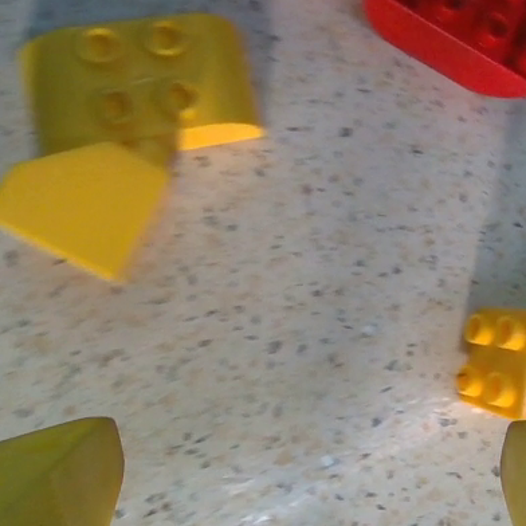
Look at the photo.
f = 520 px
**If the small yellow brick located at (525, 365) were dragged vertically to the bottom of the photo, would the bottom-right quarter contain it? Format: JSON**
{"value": "yes"}

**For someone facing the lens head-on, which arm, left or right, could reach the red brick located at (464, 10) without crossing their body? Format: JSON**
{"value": "left"}

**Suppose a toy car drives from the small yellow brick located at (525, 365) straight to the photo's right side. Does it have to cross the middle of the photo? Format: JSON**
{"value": "no"}

